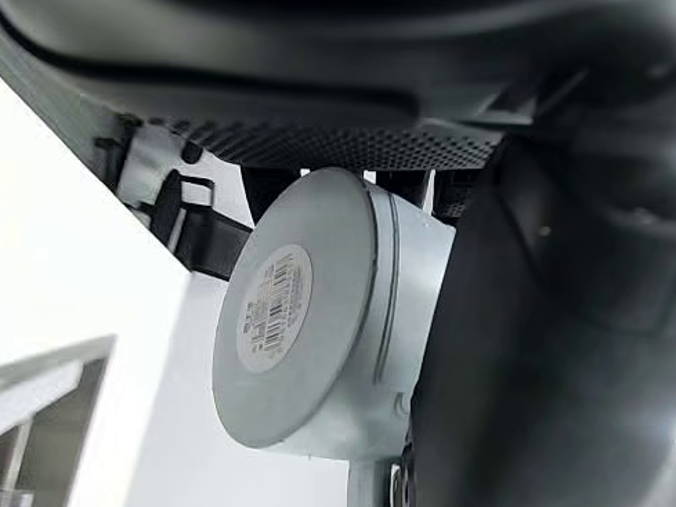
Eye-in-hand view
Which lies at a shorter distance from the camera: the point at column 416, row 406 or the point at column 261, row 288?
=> point at column 416, row 406
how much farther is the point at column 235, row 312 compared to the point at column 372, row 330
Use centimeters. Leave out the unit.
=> 4
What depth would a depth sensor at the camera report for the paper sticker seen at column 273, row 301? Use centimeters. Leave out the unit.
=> 10
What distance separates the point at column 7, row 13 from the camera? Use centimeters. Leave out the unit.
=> 5
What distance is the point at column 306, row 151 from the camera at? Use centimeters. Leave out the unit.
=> 9
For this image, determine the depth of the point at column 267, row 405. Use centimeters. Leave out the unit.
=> 9
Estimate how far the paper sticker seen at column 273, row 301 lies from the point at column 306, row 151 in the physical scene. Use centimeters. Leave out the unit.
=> 4
